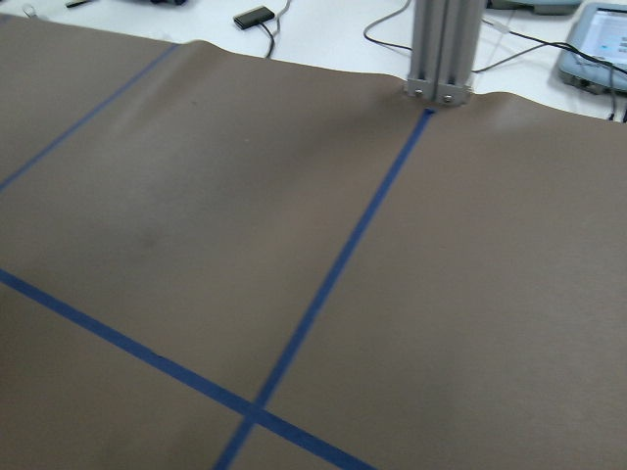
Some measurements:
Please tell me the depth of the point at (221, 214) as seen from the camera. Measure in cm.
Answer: 43.9
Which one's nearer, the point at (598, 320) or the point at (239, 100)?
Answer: point at (598, 320)
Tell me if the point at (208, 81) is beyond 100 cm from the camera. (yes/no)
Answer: no
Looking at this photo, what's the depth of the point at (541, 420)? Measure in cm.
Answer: 29.3
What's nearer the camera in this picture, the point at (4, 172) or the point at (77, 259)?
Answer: point at (77, 259)
